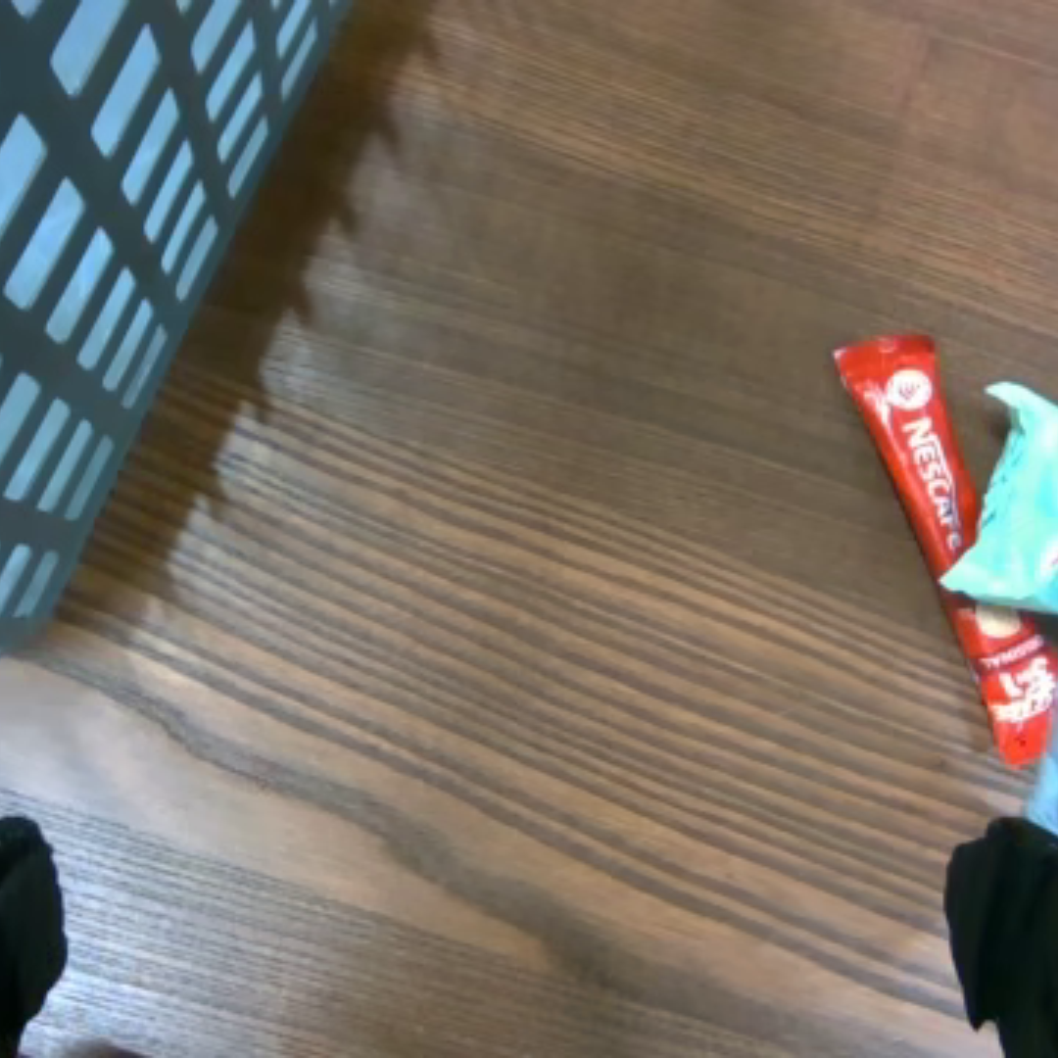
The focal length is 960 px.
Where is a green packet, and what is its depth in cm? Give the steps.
Pixel: (1018, 571)
Endpoints: (1007, 604), (1056, 408)
Size in the image = √((1056 - 1007)² + (604 - 408)²) = 202 px
True size ≈ 7.0 cm
Depth = focal length × true size / size in the image = 960 × 7.0 / 202 = 33.3 cm
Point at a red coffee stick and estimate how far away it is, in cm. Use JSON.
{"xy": [886, 365], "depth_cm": 33.2}
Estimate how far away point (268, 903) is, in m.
0.31
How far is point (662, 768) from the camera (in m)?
0.32
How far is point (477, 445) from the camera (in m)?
0.33
